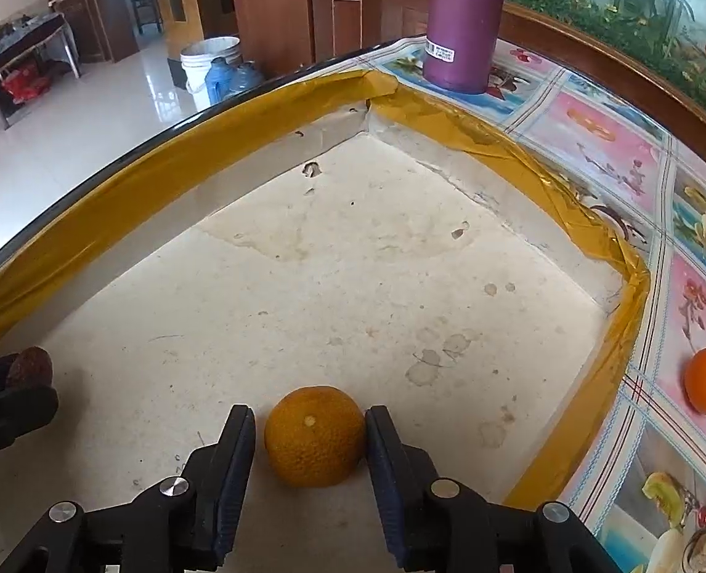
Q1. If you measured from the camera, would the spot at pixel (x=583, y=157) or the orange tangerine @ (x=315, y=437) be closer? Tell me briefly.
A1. Closer: the orange tangerine @ (x=315, y=437)

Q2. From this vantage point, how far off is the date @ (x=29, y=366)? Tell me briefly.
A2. Roughly 4.0 inches from the viewpoint.

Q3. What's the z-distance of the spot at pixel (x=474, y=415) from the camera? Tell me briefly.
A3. Around 5.2 inches.

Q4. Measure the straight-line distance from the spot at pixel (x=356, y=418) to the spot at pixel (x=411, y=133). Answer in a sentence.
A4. It's about 6.1 inches.

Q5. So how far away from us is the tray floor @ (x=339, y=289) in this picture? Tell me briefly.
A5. About 6.3 inches from the camera.

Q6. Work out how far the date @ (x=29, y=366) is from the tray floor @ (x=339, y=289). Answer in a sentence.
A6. It comes to 5.2 inches.

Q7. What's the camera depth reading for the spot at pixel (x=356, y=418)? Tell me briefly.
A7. Depth: 4.2 inches.

